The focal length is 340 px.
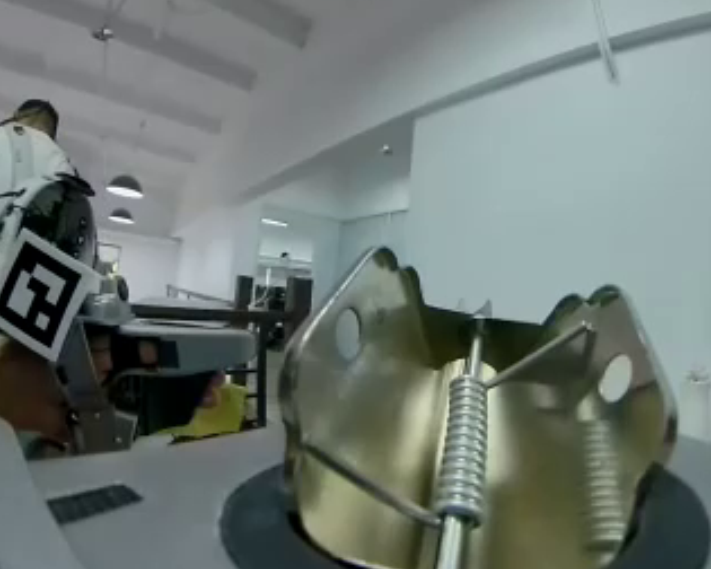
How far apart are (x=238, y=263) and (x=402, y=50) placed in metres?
3.781

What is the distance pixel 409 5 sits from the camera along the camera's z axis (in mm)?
1755

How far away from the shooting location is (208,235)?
5.725 metres

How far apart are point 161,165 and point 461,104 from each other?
6651 millimetres

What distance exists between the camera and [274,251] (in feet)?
18.033

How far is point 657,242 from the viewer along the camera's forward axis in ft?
2.449

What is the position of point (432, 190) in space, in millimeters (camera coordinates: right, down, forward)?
(350, -443, 1547)

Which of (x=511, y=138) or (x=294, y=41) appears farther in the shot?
(x=294, y=41)

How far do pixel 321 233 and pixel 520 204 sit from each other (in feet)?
15.145

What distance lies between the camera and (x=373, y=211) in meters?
4.913

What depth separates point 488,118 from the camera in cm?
129.1

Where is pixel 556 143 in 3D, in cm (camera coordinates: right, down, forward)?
(72.1, -52.1, 103.1)

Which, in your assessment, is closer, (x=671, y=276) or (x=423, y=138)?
(x=671, y=276)

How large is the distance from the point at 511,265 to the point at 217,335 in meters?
1.148

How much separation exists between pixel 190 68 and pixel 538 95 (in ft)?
14.305

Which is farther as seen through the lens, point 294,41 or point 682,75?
point 294,41

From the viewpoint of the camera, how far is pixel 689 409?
0.566 metres

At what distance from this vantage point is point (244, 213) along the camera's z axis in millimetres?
4909

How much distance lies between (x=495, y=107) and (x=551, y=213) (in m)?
0.581

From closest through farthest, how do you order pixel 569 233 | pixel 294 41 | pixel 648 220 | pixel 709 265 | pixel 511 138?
pixel 709 265, pixel 648 220, pixel 569 233, pixel 511 138, pixel 294 41

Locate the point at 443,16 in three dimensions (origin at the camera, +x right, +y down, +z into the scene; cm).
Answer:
(39.6, -148.2, 150.7)

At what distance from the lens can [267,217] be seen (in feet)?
17.531

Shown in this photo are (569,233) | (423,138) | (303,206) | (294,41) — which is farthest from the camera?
(303,206)
